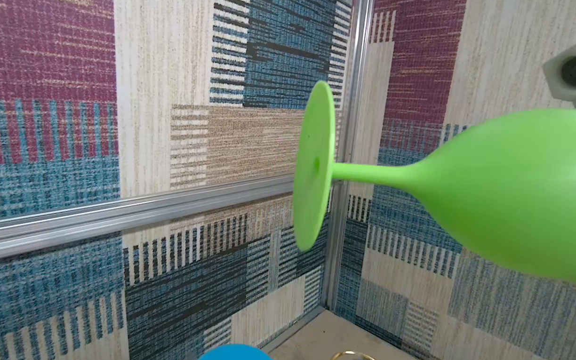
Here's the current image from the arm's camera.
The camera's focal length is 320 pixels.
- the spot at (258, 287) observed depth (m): 0.697
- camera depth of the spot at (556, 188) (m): 0.134
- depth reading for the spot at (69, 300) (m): 0.397
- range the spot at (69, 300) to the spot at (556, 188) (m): 0.498
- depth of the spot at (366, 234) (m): 0.842
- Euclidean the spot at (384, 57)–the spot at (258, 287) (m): 0.571
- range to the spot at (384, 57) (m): 0.756
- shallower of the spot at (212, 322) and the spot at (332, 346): spot at (212, 322)
